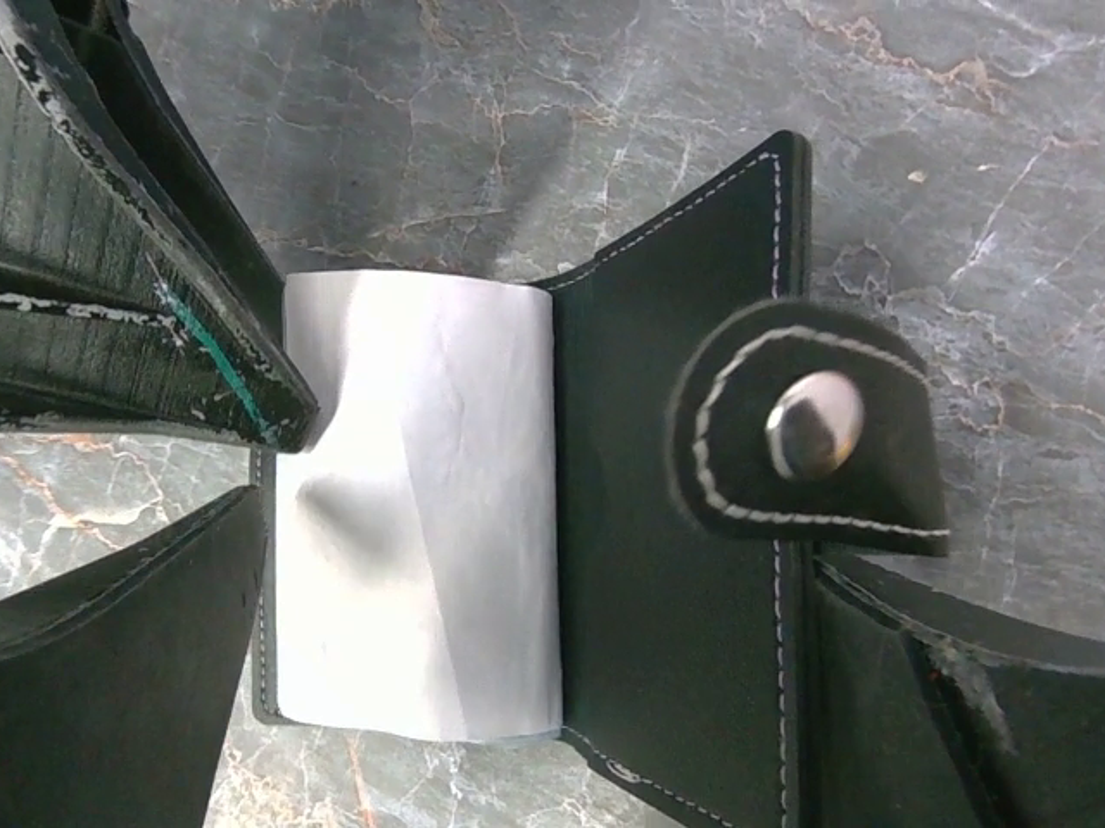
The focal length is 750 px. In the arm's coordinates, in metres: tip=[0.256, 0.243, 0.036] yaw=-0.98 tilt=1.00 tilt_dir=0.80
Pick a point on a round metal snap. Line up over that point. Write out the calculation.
Round metal snap: pixel (814, 421)
Spot straight below the gripper: (483, 500)
Offset right in the picture ≈ 0.058 m
Offset up in the picture ≈ 0.011 m
Picture right, in the arm's axes = (cos(yaw), sin(yaw)) = (cos(-0.98), sin(-0.98)) = (0.557, -0.830)
Picture up, in the arm's axes = (-sin(yaw), cos(yaw)) = (0.830, 0.557)
Move = offset right × picture right + offset up × picture up = 0.058 × (0.557, -0.830) + 0.011 × (0.830, 0.557) = (0.041, -0.042) m
Goal = tip + move = (0.256, 0.243) + (0.041, -0.042) = (0.297, 0.201) m
Distance to move = √(0.041² + (-0.042)²) = 0.059 m
Lined up before the move (within 0.02 m)? 0.059 ≥ 0.02, so no
